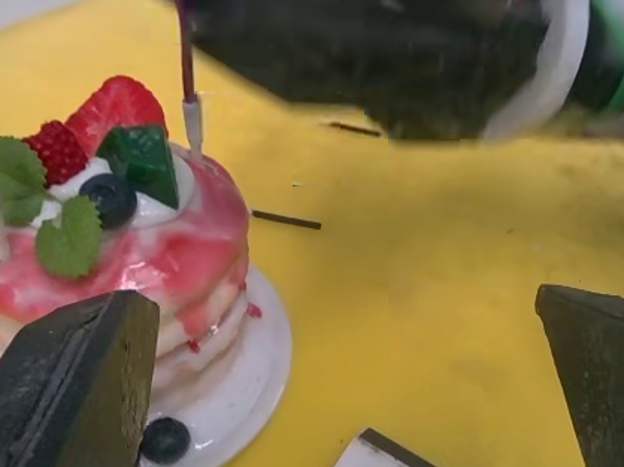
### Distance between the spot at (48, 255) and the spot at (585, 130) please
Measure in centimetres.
My estimate is 19.0 cm.

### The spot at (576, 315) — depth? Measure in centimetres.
Looks like 9.0 cm.

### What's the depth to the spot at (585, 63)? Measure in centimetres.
I'd estimate 18.2 cm.

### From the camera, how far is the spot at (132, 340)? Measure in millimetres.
About 85 mm from the camera.

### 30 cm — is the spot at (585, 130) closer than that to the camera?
yes

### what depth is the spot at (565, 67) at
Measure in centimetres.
The depth is 17.2 cm.

